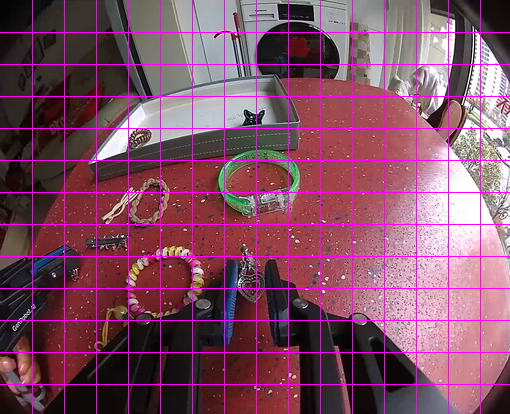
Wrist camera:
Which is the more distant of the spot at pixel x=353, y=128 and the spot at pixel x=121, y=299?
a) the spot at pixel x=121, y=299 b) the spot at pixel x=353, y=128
b

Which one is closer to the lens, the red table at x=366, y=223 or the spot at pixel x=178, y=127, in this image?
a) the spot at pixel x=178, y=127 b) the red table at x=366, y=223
b

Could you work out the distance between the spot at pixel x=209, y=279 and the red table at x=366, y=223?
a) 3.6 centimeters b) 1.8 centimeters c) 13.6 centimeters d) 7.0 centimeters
c

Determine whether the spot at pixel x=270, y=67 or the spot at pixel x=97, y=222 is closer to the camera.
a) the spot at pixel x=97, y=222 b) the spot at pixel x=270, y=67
a

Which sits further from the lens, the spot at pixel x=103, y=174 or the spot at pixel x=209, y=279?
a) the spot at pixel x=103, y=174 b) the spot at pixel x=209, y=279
a

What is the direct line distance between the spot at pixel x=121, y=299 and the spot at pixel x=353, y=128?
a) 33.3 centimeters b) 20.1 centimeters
a

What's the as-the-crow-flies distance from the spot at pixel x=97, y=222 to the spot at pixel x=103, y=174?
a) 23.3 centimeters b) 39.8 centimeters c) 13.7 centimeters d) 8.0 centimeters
d

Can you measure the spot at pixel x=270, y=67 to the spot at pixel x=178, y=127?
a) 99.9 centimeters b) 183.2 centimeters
a

